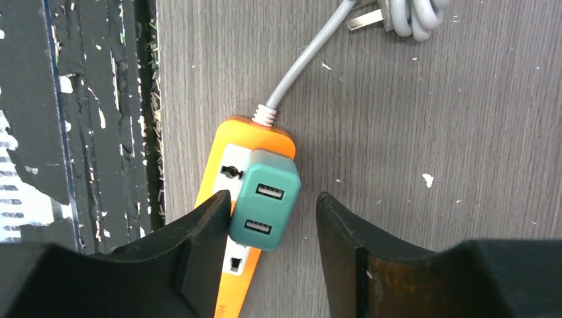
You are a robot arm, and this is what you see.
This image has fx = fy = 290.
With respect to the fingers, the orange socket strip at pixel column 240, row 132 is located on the left.
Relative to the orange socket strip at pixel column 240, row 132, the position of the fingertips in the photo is lower.
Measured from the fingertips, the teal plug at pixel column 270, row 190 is 2.1 cm away.
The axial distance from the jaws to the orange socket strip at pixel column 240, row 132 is 3.9 cm.
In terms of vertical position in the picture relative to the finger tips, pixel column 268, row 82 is further up.
